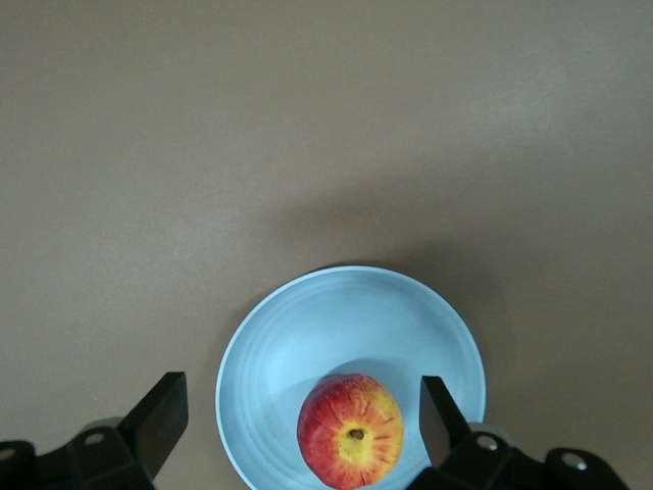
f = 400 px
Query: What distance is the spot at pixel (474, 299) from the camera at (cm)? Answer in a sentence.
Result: The range from the camera to the spot at pixel (474, 299) is 31.4 centimetres.
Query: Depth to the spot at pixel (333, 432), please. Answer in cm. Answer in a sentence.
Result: Looking through the camera, the spot at pixel (333, 432) is about 25.2 centimetres away.
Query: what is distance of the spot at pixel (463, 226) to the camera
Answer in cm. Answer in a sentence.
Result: The distance from the camera to the spot at pixel (463, 226) is 31.0 centimetres.
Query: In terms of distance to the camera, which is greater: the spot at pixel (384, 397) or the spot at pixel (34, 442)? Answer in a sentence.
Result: From the camera's viewpoint, the farther of the spot at pixel (384, 397) and the spot at pixel (34, 442) is the spot at pixel (34, 442).
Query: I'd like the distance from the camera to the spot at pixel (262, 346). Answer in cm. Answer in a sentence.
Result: Relative to the camera, the spot at pixel (262, 346) sits at a depth of 29.9 centimetres.
